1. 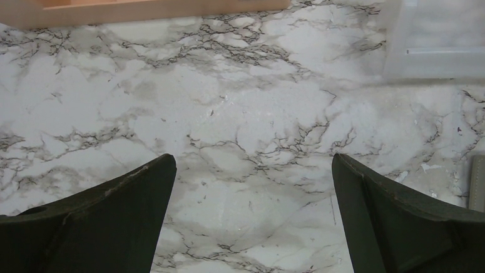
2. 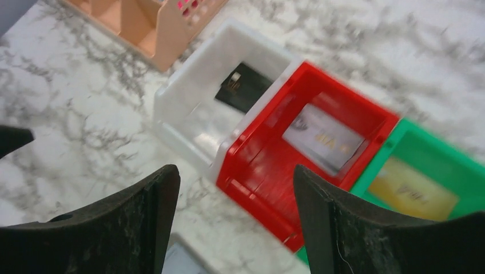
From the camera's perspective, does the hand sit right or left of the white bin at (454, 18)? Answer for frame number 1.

Left

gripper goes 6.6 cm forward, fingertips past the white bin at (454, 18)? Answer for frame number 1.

No

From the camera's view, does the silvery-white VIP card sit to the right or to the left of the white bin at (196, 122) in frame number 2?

Right

